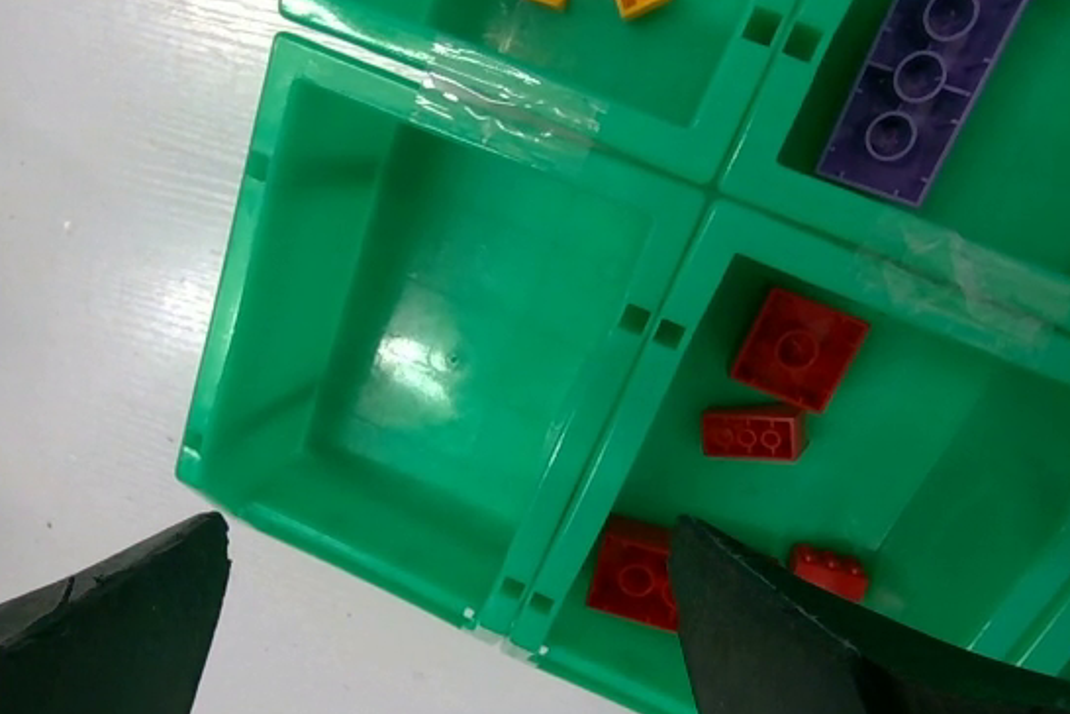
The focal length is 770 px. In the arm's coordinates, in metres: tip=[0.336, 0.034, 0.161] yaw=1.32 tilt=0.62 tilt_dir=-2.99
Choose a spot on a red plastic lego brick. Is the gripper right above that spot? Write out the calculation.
Red plastic lego brick: pixel (798, 352)
Where the gripper would land: (569, 367)
Error right in the picture ≈ 0.076 m
Error up in the picture ≈ 0.014 m
Picture right, in the arm's axes = (cos(yaw), sin(yaw)) = (cos(1.32), sin(1.32)) = (0.248, 0.969)
Picture up, in the arm's axes = (-sin(yaw), cos(yaw)) = (-0.969, 0.248)
Move = error right × picture right + error up × picture up = 0.076 × (0.248, 0.969) + 0.014 × (-0.969, 0.248) = (0.005, 0.077) m
New position = tip + move = (0.336, 0.034) + (0.005, 0.077) = (0.341, 0.111) m
Length of the move = √(0.005² + 0.077²) = 0.077 m
Lined up (within 0.02 m)? 0.077 ≥ 0.02, so no
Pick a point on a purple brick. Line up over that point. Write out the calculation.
Purple brick: pixel (951, 20)
Where the gripper would land: (569, 367)
Error right in the picture ≈ 0.103 m
Error up in the picture ≈ 0.108 m
Picture right, in the arm's axes = (cos(yaw), sin(yaw)) = (cos(1.32), sin(1.32)) = (0.248, 0.969)
Picture up, in the arm's axes = (-sin(yaw), cos(yaw)) = (-0.969, 0.248)
Move = error right × picture right + error up × picture up = 0.103 × (0.248, 0.969) + 0.108 × (-0.969, 0.248) = (-0.079, 0.127) m
New position = tip + move = (0.336, 0.034) + (-0.079, 0.127) = (0.257, 0.161) m
Length of the move = √((-0.079)² + 0.127²) = 0.150 m
Lined up before the move (within 0.02 m)? 0.150 ≥ 0.02, so no
